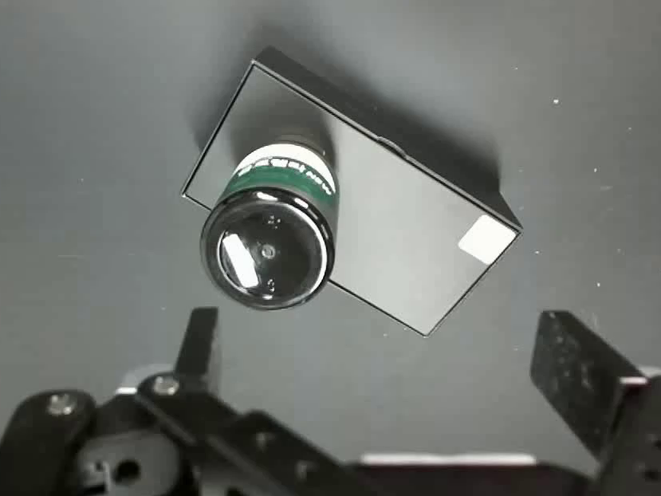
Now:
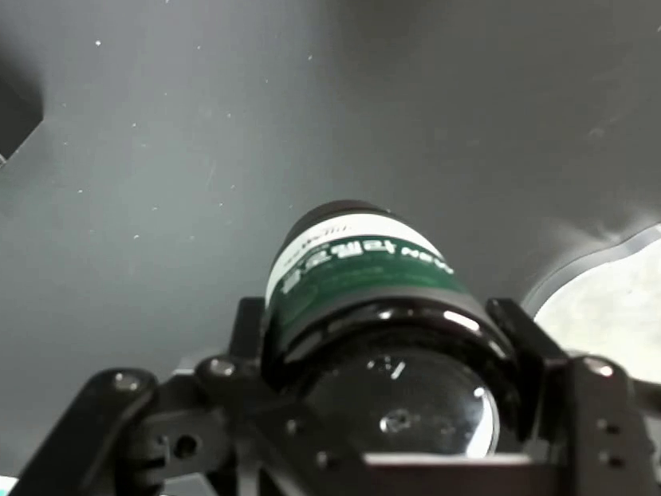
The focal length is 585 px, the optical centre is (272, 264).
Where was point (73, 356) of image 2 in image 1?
[527, 428]
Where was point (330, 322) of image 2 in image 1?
moved
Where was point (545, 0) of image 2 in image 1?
out of view
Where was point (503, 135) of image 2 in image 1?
out of view
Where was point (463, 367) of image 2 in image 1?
moved
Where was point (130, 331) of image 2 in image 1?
hidden
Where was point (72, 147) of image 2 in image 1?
[528, 210]
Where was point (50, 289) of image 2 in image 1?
[504, 360]
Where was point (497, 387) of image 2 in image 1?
moved
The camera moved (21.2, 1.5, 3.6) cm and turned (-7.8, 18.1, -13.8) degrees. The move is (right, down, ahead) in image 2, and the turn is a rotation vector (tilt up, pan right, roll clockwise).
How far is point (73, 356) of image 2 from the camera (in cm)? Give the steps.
Same point in image 1: (527, 428)
Lens distortion: small
Without the rotation = (527, 428) rotated by (7.8, -18.1, 13.8) degrees = (293, 366)
Parallax in x = 293 − 73 = 220 px
Pixels from centre = 293 − 272 = 21 px
Depth = (focal length × move right − pixels from centre × move ahead) ÷ parallax = (585 × 21.2 − 21 × 3.6) ÷ 220 = (12402 − 75.6) ÷ 220 = 12326.4 ÷ 220 = 56.0 cm
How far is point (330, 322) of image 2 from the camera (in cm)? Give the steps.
Same point in image 1: it moved, so can't triangulate
Depth by eye ≈ 12.8 cm
